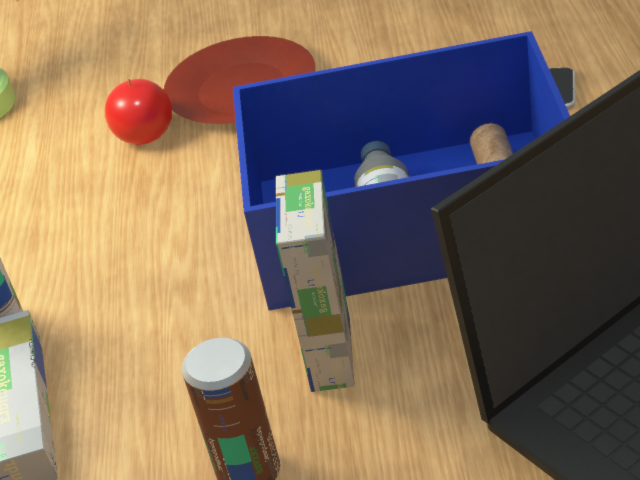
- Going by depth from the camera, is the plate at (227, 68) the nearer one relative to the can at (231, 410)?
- No.
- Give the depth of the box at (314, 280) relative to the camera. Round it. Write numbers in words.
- Ninety-nine centimetres.
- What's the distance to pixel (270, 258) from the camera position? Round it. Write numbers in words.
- One hundred twelve centimetres.
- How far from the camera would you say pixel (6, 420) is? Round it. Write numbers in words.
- One hundred five centimetres.
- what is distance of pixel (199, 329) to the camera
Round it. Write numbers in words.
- One hundred sixteen centimetres.
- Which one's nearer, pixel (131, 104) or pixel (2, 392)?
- Pixel (2, 392).
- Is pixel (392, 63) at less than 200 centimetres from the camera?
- Yes.
